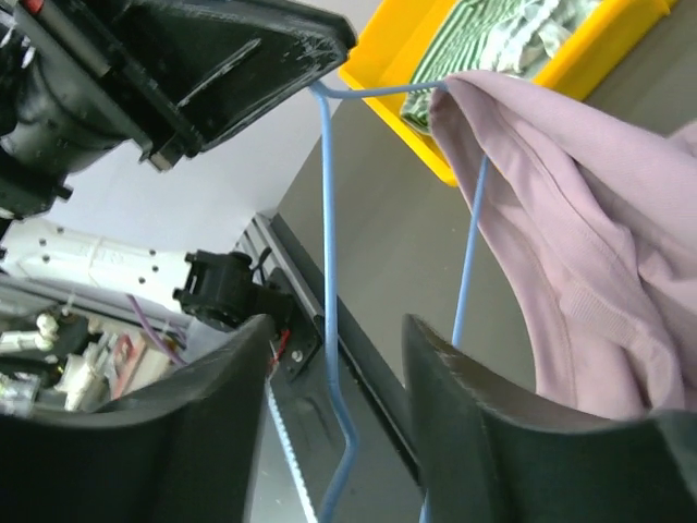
Q: Could you estimate how far point (635, 35) is from the camera in mm? Answer in a sentence.
A: From the look of it, point (635, 35) is 330 mm from the camera.
Q: Give me the depth of point (493, 105). (Unit: mm) Tell me briefly.
A: Measured from the camera, point (493, 105) is 279 mm away.
Q: How much farther than point (550, 162) is point (2, 296) from the camera in mm? Answer in a sentence.
A: Subtracting the depth of point (550, 162) from that of point (2, 296) gives 431 mm.
